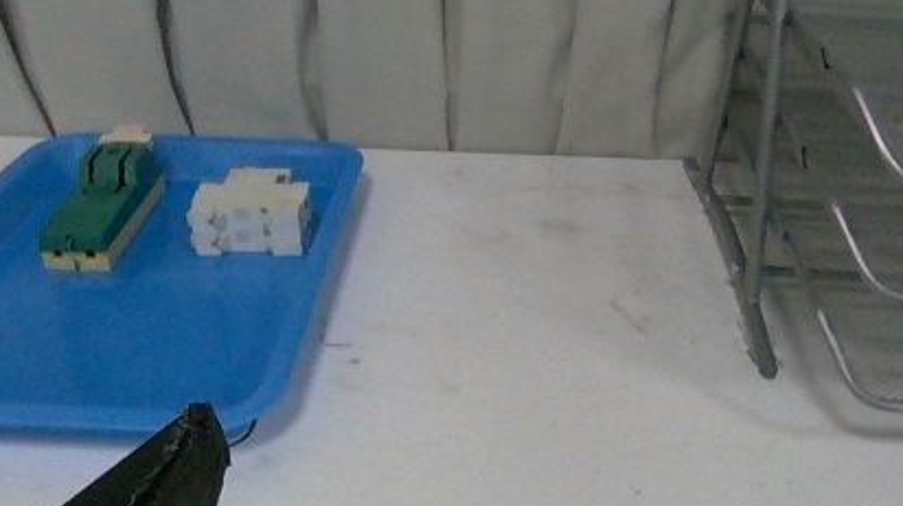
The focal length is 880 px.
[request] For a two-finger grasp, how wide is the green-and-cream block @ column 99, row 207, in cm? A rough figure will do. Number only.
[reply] 5
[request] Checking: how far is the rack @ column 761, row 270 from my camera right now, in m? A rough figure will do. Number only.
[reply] 0.55
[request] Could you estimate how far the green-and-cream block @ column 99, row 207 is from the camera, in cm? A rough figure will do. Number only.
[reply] 60
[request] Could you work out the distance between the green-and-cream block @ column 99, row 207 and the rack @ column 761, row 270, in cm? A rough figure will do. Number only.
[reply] 44
